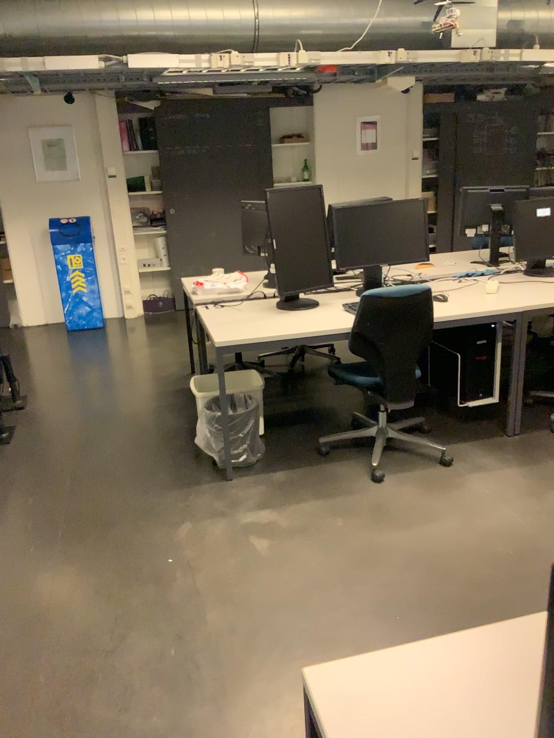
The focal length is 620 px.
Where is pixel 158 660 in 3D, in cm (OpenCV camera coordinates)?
(-37, 96, 197)

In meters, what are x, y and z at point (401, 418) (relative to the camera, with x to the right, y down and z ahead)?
(0.74, 0.34, 3.65)

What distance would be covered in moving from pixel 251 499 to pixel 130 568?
0.68m

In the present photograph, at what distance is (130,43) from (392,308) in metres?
3.03

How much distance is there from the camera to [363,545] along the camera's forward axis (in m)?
2.50

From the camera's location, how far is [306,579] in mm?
2307

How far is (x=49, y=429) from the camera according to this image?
377cm

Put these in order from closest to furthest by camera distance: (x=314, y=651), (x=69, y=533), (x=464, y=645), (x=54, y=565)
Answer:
(x=464, y=645), (x=314, y=651), (x=54, y=565), (x=69, y=533)

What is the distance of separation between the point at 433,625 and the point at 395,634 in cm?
14

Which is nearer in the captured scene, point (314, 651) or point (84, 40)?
point (314, 651)

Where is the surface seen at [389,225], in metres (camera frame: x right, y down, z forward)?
(0.65, -0.78, 3.52)

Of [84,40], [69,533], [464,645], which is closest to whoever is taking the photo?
[464,645]

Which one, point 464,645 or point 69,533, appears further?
point 69,533

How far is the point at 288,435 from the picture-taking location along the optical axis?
139 inches

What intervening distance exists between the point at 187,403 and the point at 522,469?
2102mm

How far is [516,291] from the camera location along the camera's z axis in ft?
11.5

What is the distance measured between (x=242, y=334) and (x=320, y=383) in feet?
4.67

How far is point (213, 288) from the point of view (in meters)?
3.86

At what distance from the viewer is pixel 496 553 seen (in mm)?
2402

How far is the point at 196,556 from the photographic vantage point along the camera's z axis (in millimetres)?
2482

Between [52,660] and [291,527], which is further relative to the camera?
[291,527]

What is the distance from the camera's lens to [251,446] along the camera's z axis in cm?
321

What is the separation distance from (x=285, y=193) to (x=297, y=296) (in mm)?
581
